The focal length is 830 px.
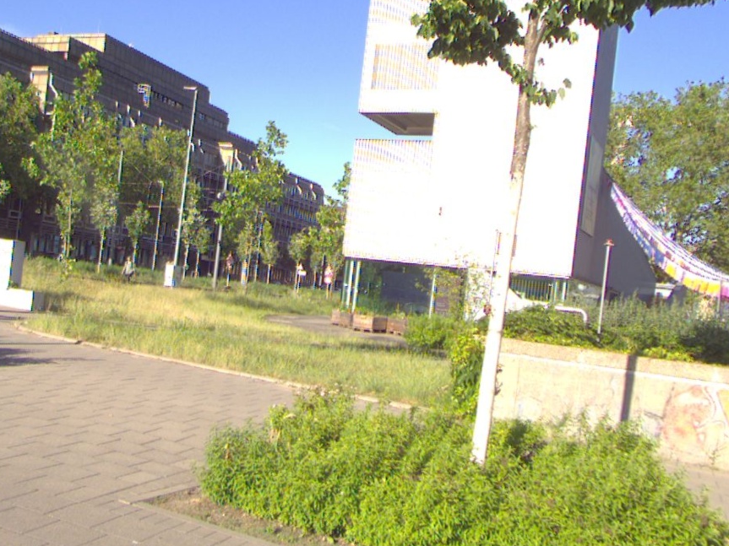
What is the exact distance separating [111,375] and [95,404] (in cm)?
176

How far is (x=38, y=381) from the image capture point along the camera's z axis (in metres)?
7.99

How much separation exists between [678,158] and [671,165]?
2.55 ft

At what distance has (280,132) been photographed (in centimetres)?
3805

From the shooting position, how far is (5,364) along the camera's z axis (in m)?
8.83

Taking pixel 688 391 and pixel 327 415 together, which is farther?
pixel 688 391

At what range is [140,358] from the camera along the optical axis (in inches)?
427

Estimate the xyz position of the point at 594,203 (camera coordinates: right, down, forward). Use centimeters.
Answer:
(919, -269, 3530)

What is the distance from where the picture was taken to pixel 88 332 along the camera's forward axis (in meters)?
12.1

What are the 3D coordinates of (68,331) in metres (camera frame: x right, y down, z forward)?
(-4.52, 0.85, 12.22)

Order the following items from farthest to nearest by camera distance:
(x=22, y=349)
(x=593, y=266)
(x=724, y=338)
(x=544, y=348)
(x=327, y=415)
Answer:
(x=593, y=266)
(x=724, y=338)
(x=22, y=349)
(x=544, y=348)
(x=327, y=415)

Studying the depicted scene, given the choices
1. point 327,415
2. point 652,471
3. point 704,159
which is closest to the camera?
point 652,471

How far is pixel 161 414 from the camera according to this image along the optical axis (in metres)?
7.25

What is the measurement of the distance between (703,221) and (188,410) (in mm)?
67341

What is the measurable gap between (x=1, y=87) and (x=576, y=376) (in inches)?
3042

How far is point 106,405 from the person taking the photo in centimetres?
728

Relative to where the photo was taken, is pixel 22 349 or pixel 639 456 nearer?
pixel 639 456

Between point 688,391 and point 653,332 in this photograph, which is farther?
point 653,332

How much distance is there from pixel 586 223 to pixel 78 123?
19680 mm

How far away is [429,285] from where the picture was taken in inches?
976

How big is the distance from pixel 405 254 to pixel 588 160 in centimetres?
785

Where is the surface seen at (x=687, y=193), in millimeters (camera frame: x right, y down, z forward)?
(27271, -6455, 75400)

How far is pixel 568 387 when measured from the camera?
889cm
